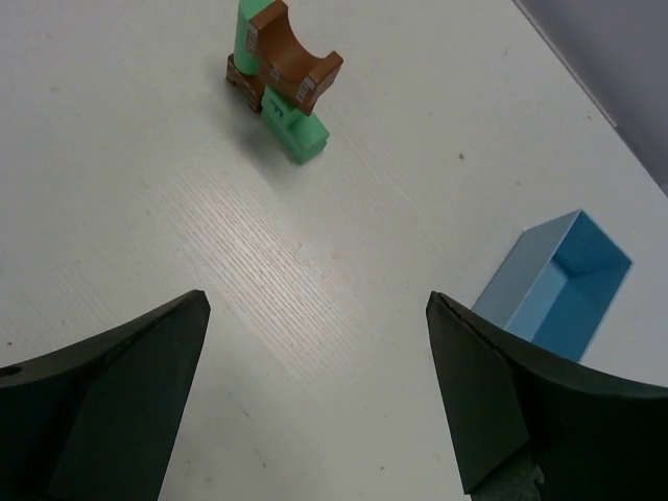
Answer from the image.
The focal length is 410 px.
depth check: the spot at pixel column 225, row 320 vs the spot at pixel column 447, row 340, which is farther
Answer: The spot at pixel column 225, row 320
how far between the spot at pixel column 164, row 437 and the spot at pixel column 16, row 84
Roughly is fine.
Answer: 34 centimeters
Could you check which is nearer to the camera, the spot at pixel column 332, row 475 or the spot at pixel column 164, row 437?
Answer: The spot at pixel column 164, row 437
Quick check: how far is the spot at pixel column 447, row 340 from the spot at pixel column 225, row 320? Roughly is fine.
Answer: 23 centimeters
